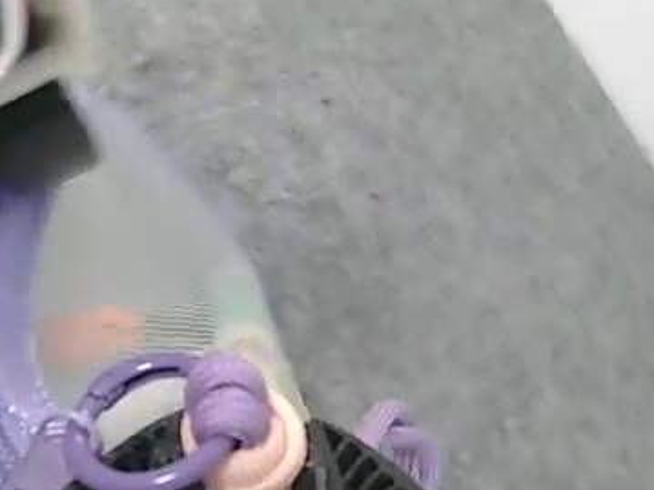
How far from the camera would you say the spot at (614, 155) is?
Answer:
Somewhere near 19.3 inches.
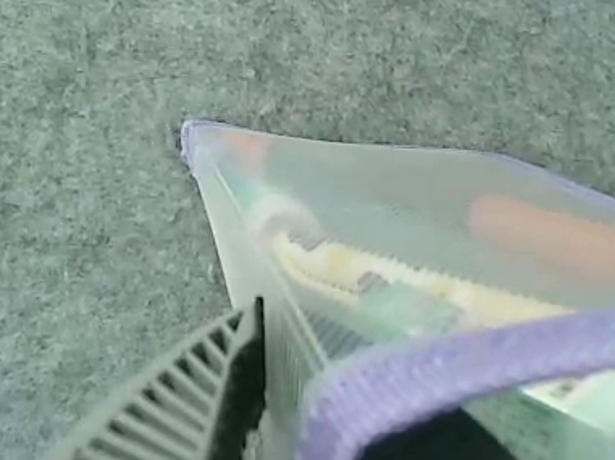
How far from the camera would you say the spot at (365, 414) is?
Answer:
Somewhere near 3.7 inches.
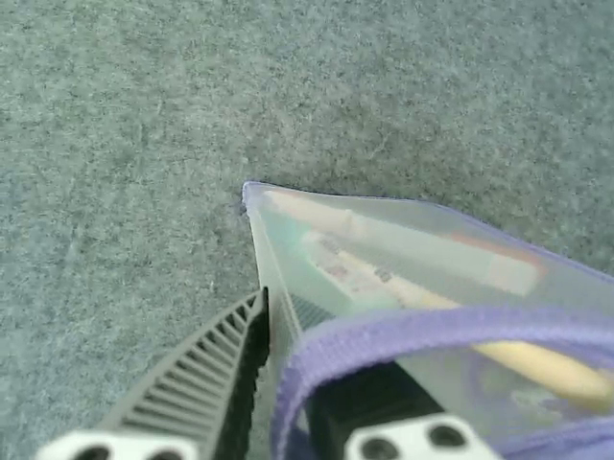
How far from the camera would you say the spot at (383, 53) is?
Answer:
Somewhere near 12.2 inches.
